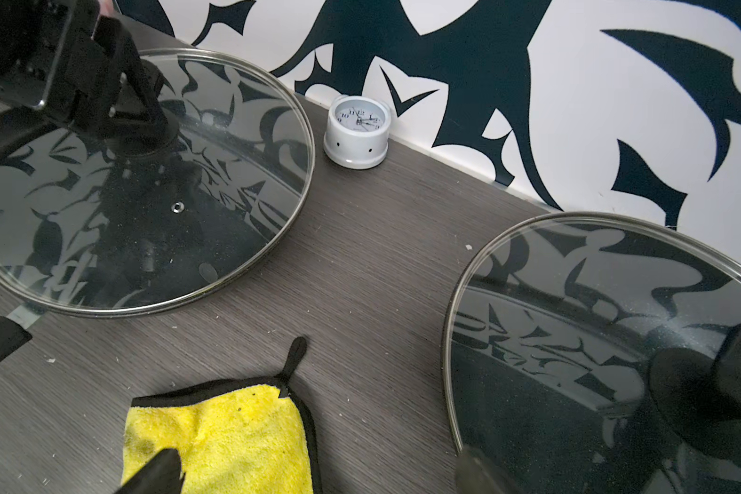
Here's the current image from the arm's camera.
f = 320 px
Operator: Would you mind estimating how wide the small clock is (cm)? Just the number.
Robot: 7.7
